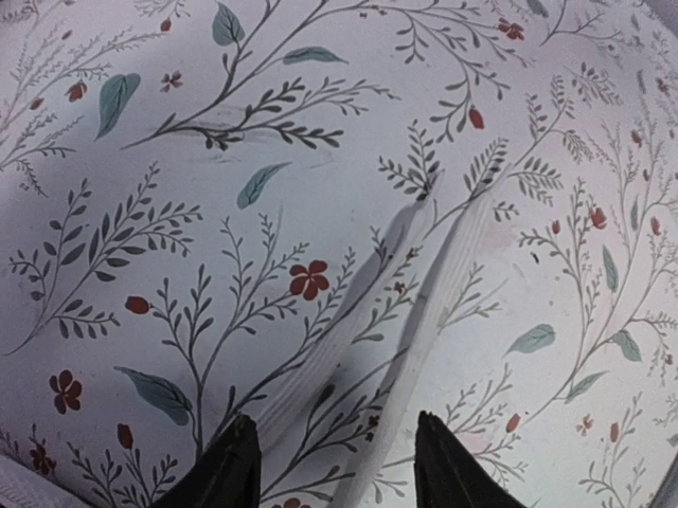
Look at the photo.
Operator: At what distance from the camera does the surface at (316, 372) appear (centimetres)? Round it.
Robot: 12 centimetres.
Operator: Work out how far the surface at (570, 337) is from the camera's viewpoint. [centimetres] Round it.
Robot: 13 centimetres.
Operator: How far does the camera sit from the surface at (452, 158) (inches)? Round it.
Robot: 6 inches.
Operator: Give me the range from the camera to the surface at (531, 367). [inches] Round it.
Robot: 5 inches.
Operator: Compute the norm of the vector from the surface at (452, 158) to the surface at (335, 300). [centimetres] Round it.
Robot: 8 centimetres.
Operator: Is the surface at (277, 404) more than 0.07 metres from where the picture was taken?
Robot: Yes.
